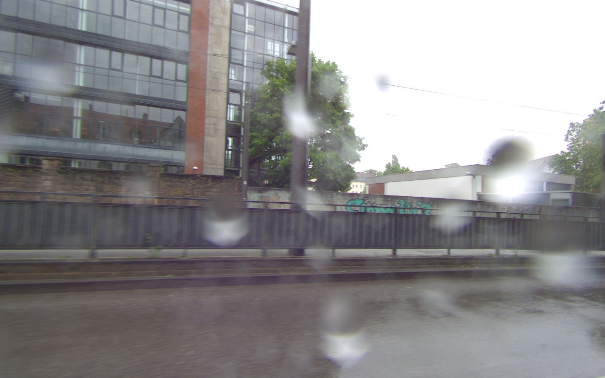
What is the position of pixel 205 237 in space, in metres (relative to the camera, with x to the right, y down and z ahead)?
(-1.81, 0.88, 6.32)

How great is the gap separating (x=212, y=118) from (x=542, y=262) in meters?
23.5

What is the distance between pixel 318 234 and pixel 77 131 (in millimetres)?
19204

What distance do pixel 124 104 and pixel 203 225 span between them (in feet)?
69.8

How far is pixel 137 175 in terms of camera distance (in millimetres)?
14116

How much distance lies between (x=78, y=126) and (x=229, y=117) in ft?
34.5

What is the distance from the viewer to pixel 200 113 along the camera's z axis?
22730 millimetres

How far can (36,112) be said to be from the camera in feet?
85.7

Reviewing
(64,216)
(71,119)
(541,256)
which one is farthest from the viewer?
(71,119)

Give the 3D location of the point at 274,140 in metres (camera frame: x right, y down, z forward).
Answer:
(-2.27, -3.76, 27.46)

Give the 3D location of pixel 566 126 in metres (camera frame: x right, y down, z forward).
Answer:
(38.95, -8.86, 50.96)

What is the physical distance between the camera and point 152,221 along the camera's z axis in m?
5.75

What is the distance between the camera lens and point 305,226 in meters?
6.63

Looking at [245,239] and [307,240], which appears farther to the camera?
[307,240]

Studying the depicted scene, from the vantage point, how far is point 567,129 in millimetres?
50892

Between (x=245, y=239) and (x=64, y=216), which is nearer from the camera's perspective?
(x=64, y=216)

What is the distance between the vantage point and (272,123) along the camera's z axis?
23659mm

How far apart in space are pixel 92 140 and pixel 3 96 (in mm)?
4624

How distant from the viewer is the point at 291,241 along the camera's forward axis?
6.61m

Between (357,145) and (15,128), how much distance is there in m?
21.5

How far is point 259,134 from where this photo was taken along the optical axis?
23321 millimetres

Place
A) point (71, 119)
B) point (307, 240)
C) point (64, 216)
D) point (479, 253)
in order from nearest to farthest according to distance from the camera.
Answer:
1. point (64, 216)
2. point (307, 240)
3. point (479, 253)
4. point (71, 119)

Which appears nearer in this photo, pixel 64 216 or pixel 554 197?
pixel 64 216
